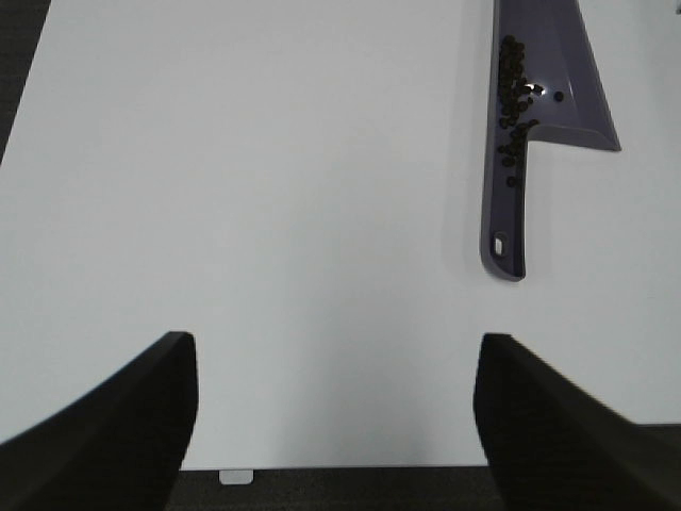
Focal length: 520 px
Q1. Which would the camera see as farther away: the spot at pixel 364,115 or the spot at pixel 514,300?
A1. Looks like the spot at pixel 364,115.

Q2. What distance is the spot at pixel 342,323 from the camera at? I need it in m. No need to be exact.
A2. I'd estimate 0.38 metres.

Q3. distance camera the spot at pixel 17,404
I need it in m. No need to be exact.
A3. Roughly 0.35 metres from the viewpoint.

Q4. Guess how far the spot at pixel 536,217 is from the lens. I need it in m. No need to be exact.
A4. About 0.43 metres.

